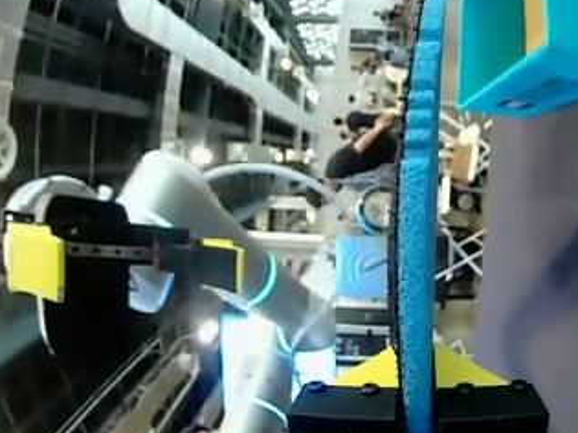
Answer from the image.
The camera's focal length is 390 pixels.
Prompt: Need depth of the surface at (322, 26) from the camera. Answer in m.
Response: 7.082 meters

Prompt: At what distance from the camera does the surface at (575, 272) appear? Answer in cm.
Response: 42.9 centimeters

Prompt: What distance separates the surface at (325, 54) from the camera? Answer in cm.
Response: 724.4 centimeters

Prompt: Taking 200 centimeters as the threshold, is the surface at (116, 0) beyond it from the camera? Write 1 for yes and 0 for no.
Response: 1

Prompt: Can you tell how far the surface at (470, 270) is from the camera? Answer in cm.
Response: 295.7 centimeters

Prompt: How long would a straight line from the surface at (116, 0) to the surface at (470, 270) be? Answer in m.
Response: 5.539 meters

